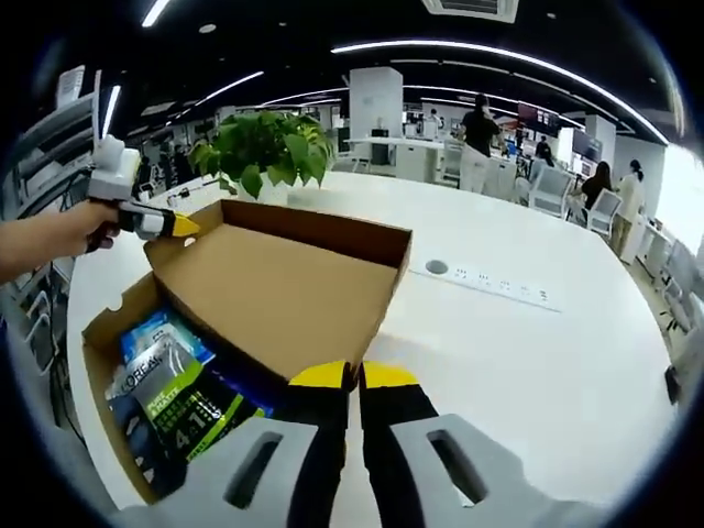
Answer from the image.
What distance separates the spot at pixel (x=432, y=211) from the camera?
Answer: 59.9 centimeters.
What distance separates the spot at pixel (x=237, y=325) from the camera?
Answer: 17.2 centimeters.
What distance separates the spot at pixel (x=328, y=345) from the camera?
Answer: 16.1 centimeters.
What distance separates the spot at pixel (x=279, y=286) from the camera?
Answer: 21.1 centimeters.
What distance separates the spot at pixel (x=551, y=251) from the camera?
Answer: 42.8 centimeters.
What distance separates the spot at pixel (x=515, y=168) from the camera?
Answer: 206.5 centimeters.
